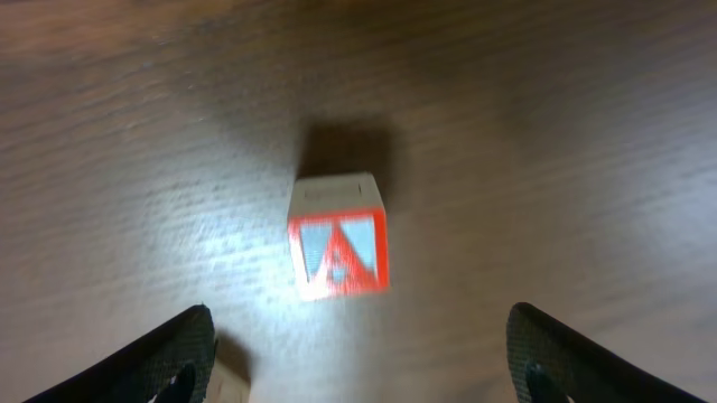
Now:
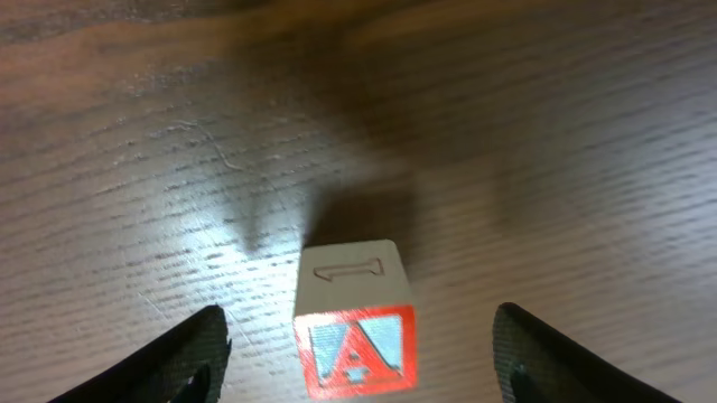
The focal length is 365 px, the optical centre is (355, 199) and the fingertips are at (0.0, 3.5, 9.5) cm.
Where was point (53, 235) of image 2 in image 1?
[86, 165]
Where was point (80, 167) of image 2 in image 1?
[112, 105]
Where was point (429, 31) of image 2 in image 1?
out of view
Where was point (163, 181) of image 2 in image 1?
[180, 119]
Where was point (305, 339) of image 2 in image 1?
[296, 238]
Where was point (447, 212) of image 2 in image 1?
[420, 149]
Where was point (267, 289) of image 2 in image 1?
[264, 219]
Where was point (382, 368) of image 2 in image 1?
[360, 269]
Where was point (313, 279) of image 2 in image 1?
[303, 199]
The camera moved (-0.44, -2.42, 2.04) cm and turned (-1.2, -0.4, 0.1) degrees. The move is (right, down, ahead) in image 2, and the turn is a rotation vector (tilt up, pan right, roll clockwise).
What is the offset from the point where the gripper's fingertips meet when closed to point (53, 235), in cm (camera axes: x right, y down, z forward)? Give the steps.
Same point in image 1: (86, 165)
Lens distortion: small
With the camera's turn undone = (86, 165) rotated by (1.2, 0.4, -0.1) degrees = (89, 158)
Disparity in y = 158 - 235 = -77 px
Pixels from centre = 158 - 199 = -41 px
Depth = (focal length * move down - pixels from centre * move ahead) / disparity = (365 * (-2.42) - (-41) * 2.04) / (-77) = (-883.3 - (-83.64)) / (-77) = -799.66 / (-77) = 10.4 cm
Right of the camera = (x - centre x) * depth / focal length = (53 - 355) * 10.4 / 365 = -8.6 cm
Down from the camera = (y - centre y) * depth / focal length = (235 - 199) * 10.4 / 365 = 1.0 cm
From the fingertips = (right, down, depth) - fingertips = (-8.6, 1.0, 10.4) - (0.0, 3.5, 9.5) = (-8.6, -2.5, 0.9) cm
Is that point where the fingertips would close? no
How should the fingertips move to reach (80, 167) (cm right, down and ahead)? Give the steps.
Same point in image 1: (112, 105)
Lens distortion: small
With the camera's turn undone = (112, 105) rotated by (1.2, 0.4, -0.1) degrees = (114, 98)
Disparity in y = 98 - 167 = -69 px
Pixels from centre = 98 - 199 = -101 px
Depth = (focal length * move down - pixels from centre * move ahead) / disparity = (365 * (-2.42) - (-101) * 2.04) / (-69) = (-883.3 - (-206.04)) / (-69) = -677.26 / (-69) = 9.8 cm
Right of the camera = (x - centre x) * depth / focal length = (80 - 355) * 9.8 / 365 = -7.4 cm
Down from the camera = (y - centre y) * depth / focal length = (167 - 199) * 9.8 / 365 = -0.9 cm
From the fingertips = (right, down, depth) - fingertips = (-7.4, -0.9, 9.8) - (0.0, 3.5, 9.5) = (-7.4, -4.4, 0.3) cm
Is that point where the fingertips would close? no
